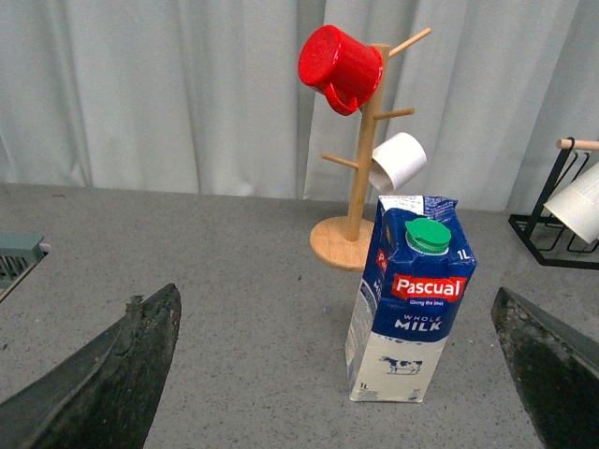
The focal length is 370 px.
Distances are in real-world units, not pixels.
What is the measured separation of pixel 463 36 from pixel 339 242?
36.3cm

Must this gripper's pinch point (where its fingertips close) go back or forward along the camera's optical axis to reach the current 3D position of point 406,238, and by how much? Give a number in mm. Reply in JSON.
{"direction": "forward", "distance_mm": 177}

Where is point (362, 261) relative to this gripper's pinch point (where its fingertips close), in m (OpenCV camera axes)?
(0.083, 0.027, 0.444)

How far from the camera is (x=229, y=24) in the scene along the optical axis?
557 mm

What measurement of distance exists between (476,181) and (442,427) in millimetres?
470

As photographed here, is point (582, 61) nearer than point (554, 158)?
Yes

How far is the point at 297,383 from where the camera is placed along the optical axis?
387 mm

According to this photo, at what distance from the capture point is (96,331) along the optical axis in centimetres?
42.7

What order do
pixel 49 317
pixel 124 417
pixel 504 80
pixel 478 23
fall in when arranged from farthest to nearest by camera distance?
pixel 504 80 > pixel 478 23 > pixel 49 317 > pixel 124 417

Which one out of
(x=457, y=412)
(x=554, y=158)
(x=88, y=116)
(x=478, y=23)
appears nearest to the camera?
(x=457, y=412)

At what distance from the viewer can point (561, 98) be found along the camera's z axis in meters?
0.620

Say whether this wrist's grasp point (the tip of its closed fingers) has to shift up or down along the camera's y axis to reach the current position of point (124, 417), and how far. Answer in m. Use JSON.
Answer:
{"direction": "down", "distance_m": 0.019}

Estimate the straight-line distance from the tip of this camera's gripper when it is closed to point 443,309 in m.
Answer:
0.211

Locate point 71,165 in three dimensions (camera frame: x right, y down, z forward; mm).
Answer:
(-425, -122, 696)

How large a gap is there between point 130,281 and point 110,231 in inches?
5.28

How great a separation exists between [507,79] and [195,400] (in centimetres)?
63.4

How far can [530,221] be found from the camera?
0.624m

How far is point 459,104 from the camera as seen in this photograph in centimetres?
61.5

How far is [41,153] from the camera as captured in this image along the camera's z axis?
2.215 feet

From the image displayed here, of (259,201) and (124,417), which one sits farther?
(259,201)

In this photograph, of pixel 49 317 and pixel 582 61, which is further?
pixel 582 61

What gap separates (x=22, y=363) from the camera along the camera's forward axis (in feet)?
1.271

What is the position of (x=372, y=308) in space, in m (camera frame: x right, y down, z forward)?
(0.062, 0.066, 0.313)

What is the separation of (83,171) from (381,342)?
25.55 inches

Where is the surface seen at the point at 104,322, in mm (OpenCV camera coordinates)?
(-230, 109, 439)

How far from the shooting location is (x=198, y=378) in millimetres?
385

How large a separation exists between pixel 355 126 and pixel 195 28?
11.49 inches
